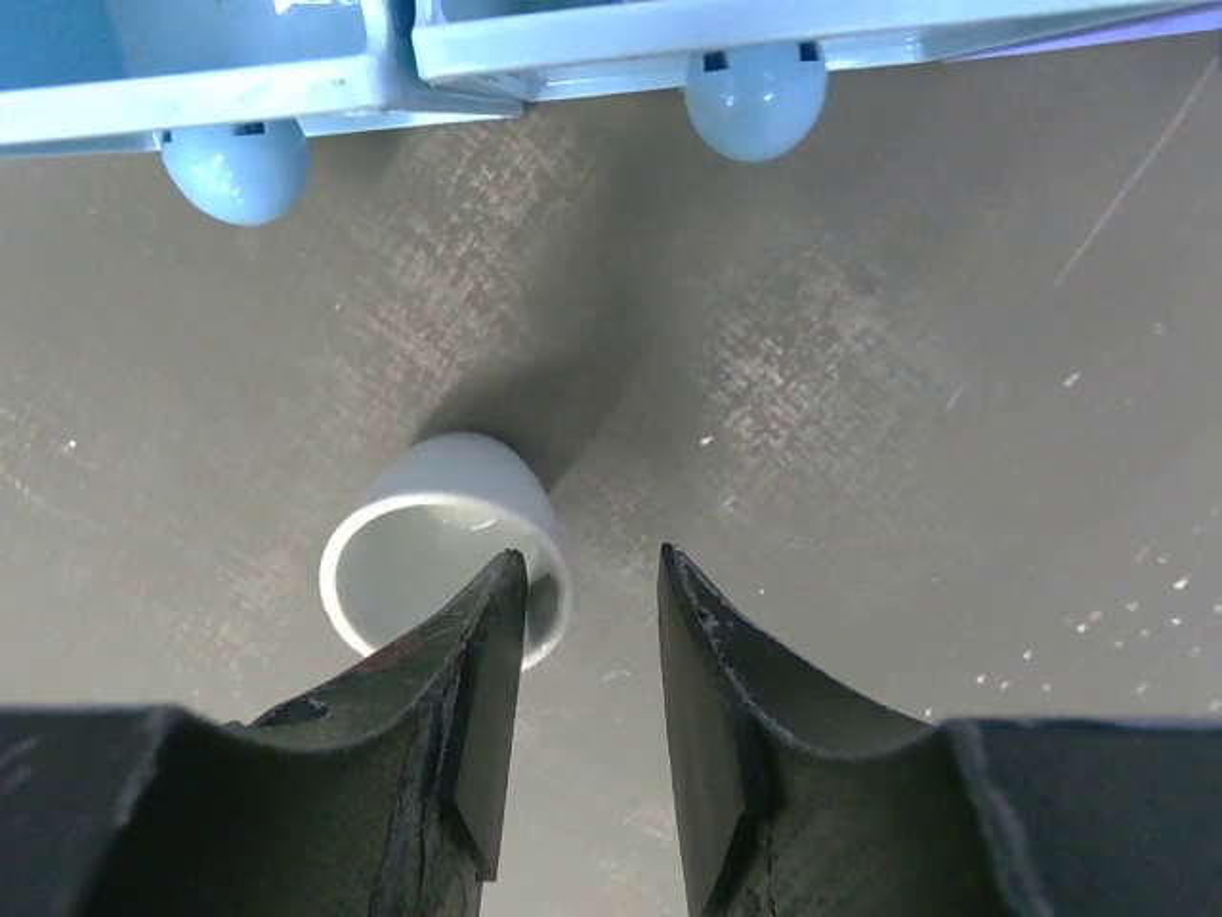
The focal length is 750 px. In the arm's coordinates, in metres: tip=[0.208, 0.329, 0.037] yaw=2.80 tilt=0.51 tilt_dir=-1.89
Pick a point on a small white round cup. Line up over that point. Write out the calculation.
Small white round cup: pixel (455, 501)
Going straight down, the gripper lands at: (595, 512)
Gap right in the picture ≈ -0.025 m
Gap up in the picture ≈ 0.019 m
Picture right, in the arm's axes = (cos(yaw), sin(yaw)) = (cos(2.80), sin(2.80)) = (-0.942, 0.335)
Picture up, in the arm's axes = (-sin(yaw), cos(yaw)) = (-0.335, -0.942)
Move = gap right × picture right + gap up × picture up = -0.025 × (-0.942, 0.335) + 0.019 × (-0.335, -0.942) = (0.017, -0.026) m
Goal = tip + move = (0.208, 0.329) + (0.017, -0.026) = (0.225, 0.303) m
Length of the move = √(0.017² + (-0.026)²) = 0.031 m
Lined up before the move (within 0.02 m)? 0.031 ≥ 0.02, so no
